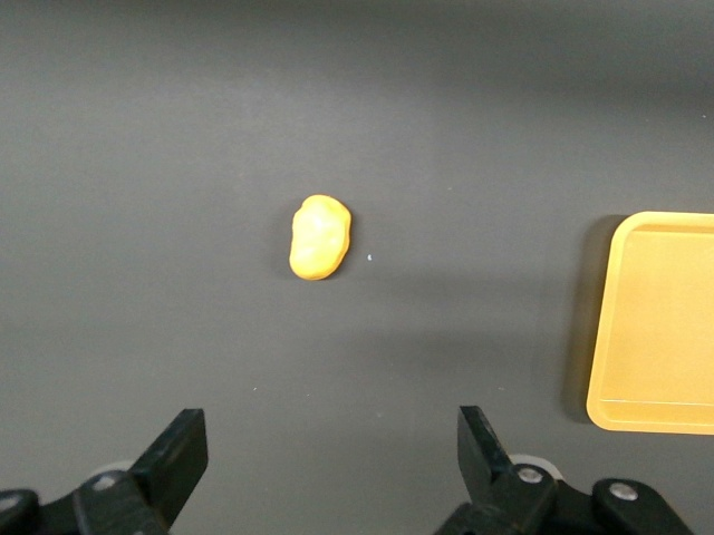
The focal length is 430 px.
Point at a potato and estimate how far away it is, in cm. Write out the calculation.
Location: (319, 236)
Opposite edges: (317, 280), (324, 195)
Span in pixels = sqrt((324 - 317)^2 + (280 - 195)^2) = 85 px
Real span ≈ 9.1 cm
Depth = focal length * real span / span in pixels = 430 * 9.1 / 85 = 46.0 cm
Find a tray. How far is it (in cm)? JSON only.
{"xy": [664, 323], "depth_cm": 51.7}
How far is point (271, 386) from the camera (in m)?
0.55
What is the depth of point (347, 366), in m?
0.54
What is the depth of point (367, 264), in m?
0.52
